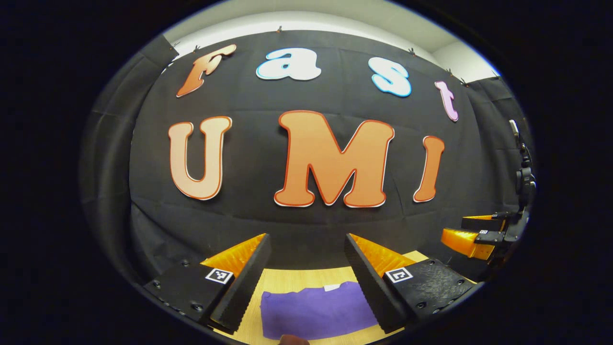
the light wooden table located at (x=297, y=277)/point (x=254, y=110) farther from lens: the light wooden table located at (x=297, y=277)
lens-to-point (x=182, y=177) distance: 424 mm
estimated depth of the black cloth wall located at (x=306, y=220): 477 mm
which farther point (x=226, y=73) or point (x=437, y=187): point (x=437, y=187)
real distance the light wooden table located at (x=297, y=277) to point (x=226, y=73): 960 mm
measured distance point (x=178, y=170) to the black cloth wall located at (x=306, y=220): 511 mm
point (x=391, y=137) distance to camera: 441 mm
